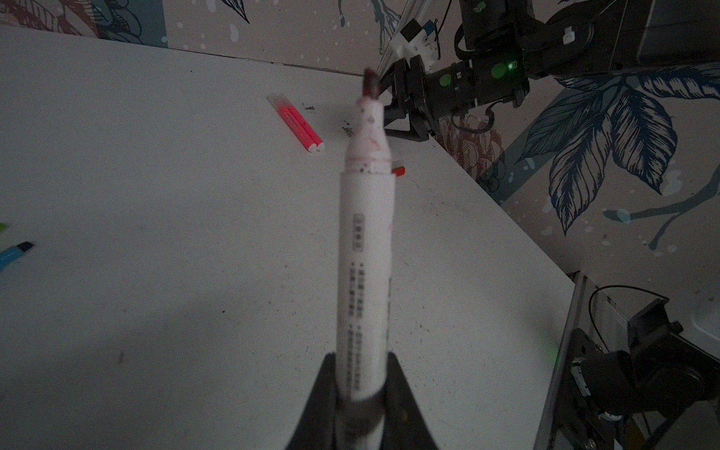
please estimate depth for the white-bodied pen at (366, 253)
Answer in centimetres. About 6 cm.
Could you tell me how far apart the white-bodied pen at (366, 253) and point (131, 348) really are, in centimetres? About 22 cm.
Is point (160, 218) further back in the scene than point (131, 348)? Yep.
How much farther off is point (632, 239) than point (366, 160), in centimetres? About 45 cm.
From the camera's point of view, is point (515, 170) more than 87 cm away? Nope.
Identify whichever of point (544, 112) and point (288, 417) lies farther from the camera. Point (544, 112).
